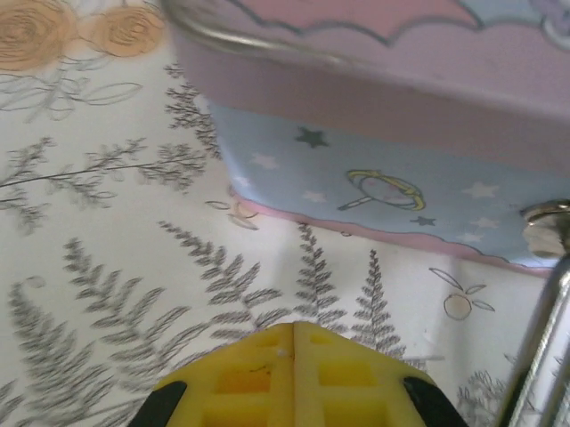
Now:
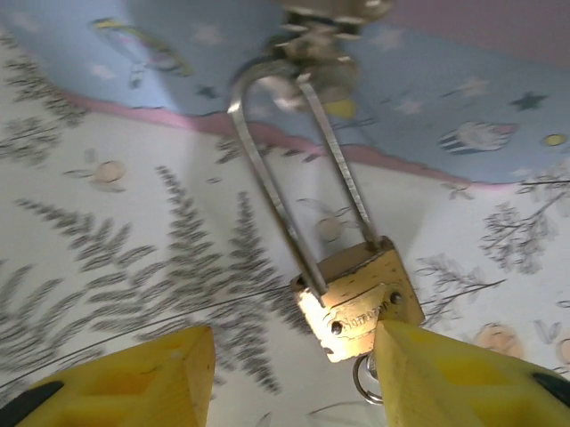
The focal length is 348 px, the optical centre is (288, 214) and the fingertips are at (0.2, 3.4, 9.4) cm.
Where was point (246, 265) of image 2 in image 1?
[369, 329]
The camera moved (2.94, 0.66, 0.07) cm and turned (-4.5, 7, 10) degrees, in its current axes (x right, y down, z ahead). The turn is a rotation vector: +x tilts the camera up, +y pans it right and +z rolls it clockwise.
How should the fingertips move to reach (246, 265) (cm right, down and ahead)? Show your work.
In image 1: (369, 329)
Lens distortion: small
Without the rotation = (369, 329) rotated by (4.5, -7, -10) degrees = (340, 286)
Parallax in x = 340 - 246 = 94 px
Pixels from centre = 340 - 288 = 52 px
Depth = (focal length * move right - pixels from centre * move ahead) / parallax = (348 * 2.94 - 52 * 0.07) / 94 = (1023.12 - 3.64) / 94 = 1019.48 / 94 = 10.8 cm
Right of the camera = (x - centre x) * depth / focal length = (246 - 288) * 10.8 / 348 = -1.3 cm
Down from the camera = (y - centre y) * depth / focal length = (265 - 214) * 10.8 / 348 = 1.6 cm
Offset = (right, down, depth) - fingertips = (-1.3, 1.6, 10.8) - (0.2, 3.4, 9.4) = (-1.5, -1.8, 1.4) cm
Between the fingers? no
